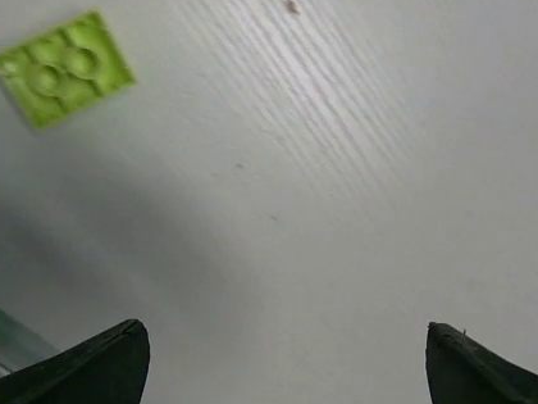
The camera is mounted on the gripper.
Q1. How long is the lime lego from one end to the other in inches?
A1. 1.8 in

